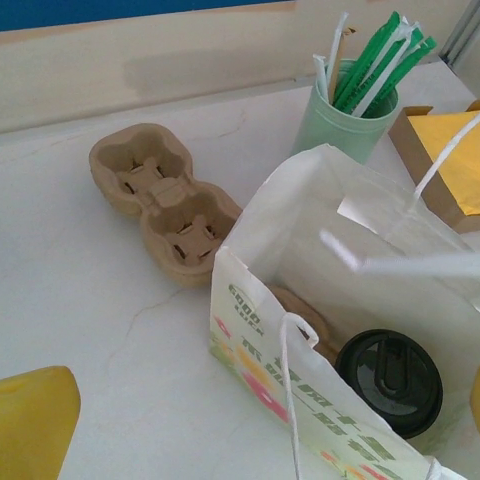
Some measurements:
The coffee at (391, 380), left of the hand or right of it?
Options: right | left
right
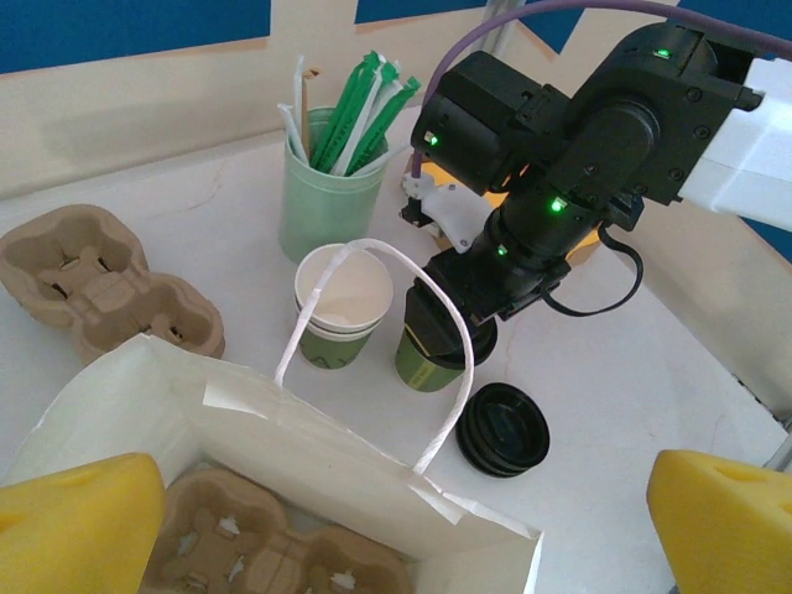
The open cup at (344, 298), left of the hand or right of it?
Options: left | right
left
